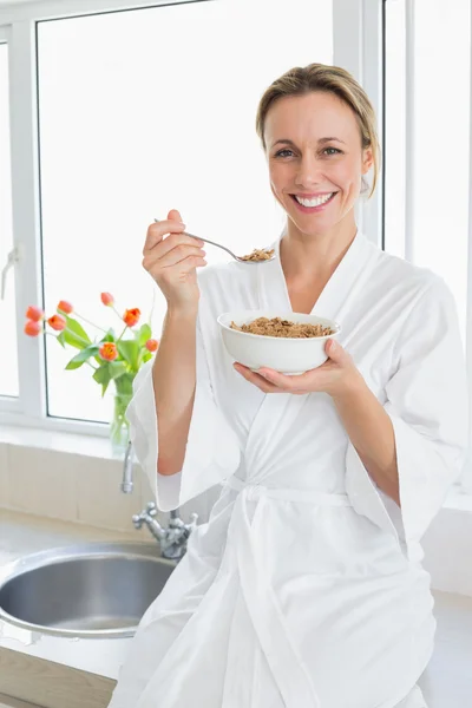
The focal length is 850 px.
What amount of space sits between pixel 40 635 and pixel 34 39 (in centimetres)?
172

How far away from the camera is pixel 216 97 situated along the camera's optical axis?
2.30 metres

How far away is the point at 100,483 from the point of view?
2.31 meters

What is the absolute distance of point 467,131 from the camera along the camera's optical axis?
189 cm

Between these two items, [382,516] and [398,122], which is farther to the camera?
[398,122]

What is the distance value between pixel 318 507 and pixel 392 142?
0.98m

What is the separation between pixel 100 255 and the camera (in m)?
2.58

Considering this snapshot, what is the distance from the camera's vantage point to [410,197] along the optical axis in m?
1.96

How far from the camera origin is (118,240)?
254 centimetres

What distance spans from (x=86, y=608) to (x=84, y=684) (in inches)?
24.1

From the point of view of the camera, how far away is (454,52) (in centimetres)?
188

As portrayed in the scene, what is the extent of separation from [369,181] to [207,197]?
2.85 ft

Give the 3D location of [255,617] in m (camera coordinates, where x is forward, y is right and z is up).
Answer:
(1.29, 0.03, -0.40)

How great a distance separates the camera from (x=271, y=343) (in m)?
1.17

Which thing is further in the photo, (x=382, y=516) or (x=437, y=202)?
(x=437, y=202)

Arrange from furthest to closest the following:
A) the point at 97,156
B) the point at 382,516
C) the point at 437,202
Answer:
the point at 97,156, the point at 437,202, the point at 382,516

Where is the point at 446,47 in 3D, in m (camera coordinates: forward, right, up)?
(1.89, 0.47, 0.68)

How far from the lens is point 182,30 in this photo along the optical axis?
7.64 feet

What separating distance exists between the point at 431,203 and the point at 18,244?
1308 mm

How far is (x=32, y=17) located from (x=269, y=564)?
1.85 m

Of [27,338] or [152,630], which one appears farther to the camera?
[27,338]

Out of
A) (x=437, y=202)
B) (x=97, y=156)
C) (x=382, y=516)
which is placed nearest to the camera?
(x=382, y=516)

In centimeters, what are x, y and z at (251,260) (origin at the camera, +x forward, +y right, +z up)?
(154, 3, 17)
